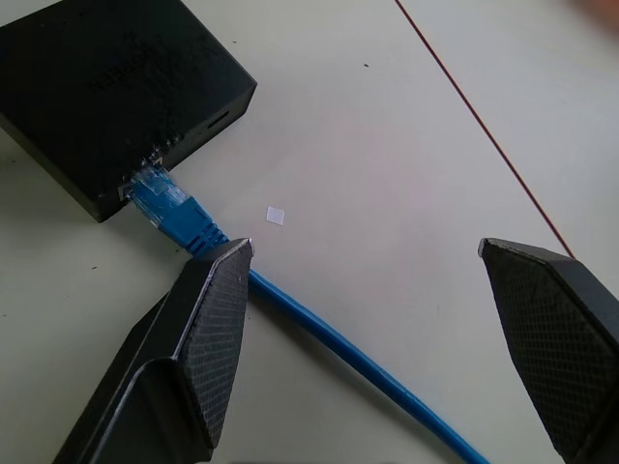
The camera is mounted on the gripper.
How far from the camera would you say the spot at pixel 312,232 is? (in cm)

around 13 centimetres

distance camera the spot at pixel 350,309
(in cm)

around 12 centimetres

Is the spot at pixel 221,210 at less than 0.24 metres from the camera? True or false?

true

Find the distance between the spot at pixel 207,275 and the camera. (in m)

around 0.07 metres

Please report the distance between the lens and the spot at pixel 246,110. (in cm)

around 13 centimetres

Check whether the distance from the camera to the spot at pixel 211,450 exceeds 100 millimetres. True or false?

false

